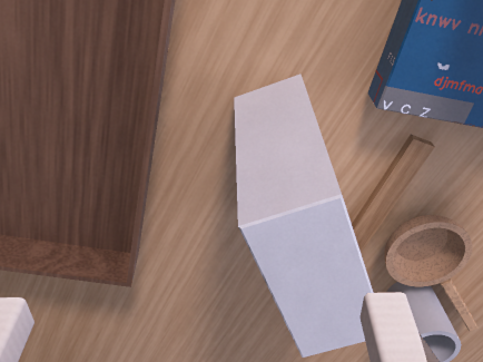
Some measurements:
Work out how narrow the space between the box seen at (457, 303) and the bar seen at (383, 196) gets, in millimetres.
Approx. 53 mm
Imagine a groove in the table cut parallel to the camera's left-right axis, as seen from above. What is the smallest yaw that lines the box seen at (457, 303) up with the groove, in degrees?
Approx. 57 degrees
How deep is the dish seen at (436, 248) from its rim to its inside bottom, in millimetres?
Approx. 13 mm
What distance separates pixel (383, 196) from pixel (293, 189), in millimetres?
Approx. 130 mm
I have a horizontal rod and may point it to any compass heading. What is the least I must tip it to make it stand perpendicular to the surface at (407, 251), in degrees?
Approx. 90 degrees
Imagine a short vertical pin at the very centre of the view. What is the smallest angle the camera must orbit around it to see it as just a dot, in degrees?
Approx. 34 degrees
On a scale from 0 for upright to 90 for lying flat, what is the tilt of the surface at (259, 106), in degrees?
Approx. 0 degrees
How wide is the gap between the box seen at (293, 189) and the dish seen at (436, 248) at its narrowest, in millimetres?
Approx. 43 mm
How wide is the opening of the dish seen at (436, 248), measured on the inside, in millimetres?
Approx. 43 mm
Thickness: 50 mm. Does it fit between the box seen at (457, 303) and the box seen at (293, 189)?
Yep
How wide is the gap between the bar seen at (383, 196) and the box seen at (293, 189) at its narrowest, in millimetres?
Approx. 21 mm
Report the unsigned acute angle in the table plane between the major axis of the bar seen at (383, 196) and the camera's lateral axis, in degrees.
Approx. 68 degrees
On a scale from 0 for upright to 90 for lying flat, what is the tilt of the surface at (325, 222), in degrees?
Approx. 90 degrees
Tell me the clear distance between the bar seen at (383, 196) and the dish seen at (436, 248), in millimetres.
Approx. 9 mm
